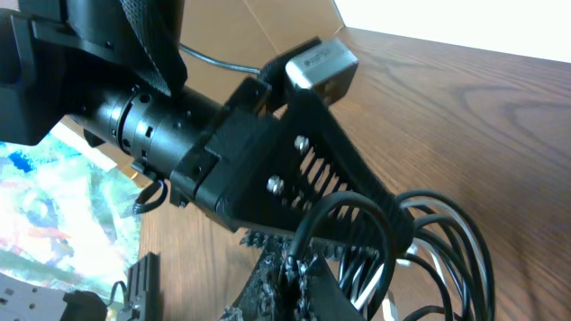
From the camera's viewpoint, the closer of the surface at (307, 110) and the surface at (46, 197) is the surface at (307, 110).
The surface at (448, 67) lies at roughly 521 mm from the camera.
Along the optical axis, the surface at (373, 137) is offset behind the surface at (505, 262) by 217 mm.
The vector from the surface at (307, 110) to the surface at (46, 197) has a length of 1013 mm.
